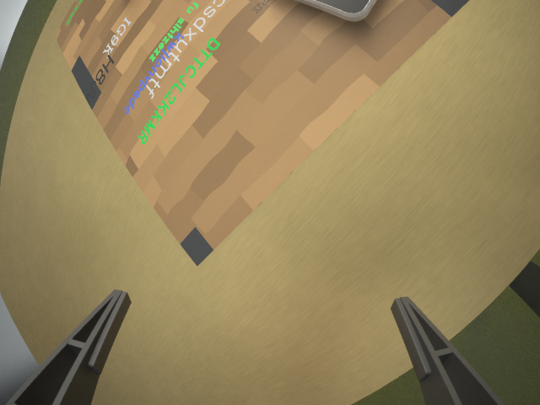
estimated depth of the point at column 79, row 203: 24.0 cm.
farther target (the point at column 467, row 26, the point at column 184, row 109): The point at column 184, row 109.
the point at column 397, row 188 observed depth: 14.0 cm.
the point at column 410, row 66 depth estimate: 12.7 cm.
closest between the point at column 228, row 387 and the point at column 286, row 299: The point at column 286, row 299.
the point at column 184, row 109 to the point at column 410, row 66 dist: 14.9 cm.
